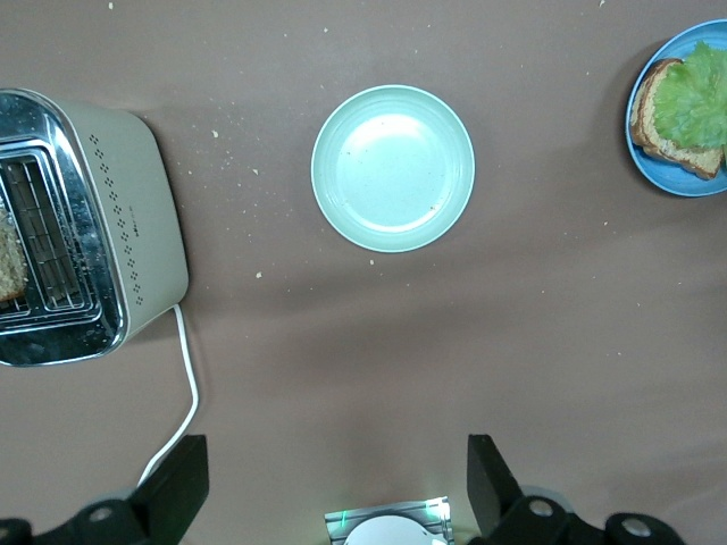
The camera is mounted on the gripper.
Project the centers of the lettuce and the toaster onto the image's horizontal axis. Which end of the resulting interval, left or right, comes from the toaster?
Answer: left
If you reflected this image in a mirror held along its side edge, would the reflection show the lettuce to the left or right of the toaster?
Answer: left
